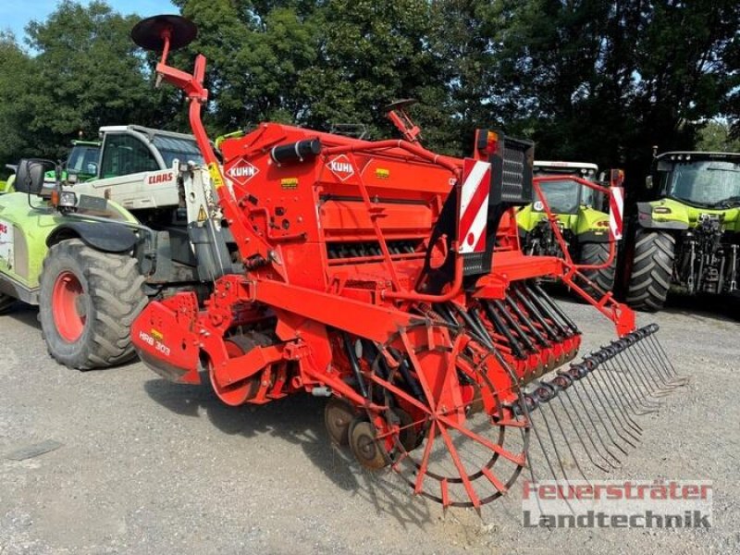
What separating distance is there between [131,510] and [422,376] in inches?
63.0

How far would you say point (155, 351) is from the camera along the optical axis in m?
3.82

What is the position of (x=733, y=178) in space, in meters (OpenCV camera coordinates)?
(5.34, -1.46, 8.52)

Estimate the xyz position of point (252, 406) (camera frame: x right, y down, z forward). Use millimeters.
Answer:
(-794, 869, 3910)

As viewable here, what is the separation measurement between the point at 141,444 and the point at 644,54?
13.4m

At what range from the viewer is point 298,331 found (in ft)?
10.8

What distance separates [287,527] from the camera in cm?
276

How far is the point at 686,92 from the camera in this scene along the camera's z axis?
43.3ft

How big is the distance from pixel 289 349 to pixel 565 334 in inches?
77.9

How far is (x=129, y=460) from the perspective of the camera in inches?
134

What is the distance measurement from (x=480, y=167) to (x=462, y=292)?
0.69 metres

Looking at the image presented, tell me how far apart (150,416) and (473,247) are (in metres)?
2.61

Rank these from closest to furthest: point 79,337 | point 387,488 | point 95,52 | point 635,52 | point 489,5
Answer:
1. point 387,488
2. point 79,337
3. point 635,52
4. point 489,5
5. point 95,52

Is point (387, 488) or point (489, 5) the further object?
point (489, 5)

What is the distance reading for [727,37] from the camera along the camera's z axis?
1273 cm

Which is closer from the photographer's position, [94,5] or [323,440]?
[323,440]

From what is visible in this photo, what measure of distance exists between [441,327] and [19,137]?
2743cm

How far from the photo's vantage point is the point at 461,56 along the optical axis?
1723 centimetres

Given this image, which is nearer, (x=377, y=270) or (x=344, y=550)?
(x=344, y=550)

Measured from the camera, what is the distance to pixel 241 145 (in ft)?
11.8

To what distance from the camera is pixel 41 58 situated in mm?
23172

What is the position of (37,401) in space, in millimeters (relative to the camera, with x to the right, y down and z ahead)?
(-2438, 912, 4258)

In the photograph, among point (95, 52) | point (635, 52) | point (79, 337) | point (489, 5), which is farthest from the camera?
point (95, 52)
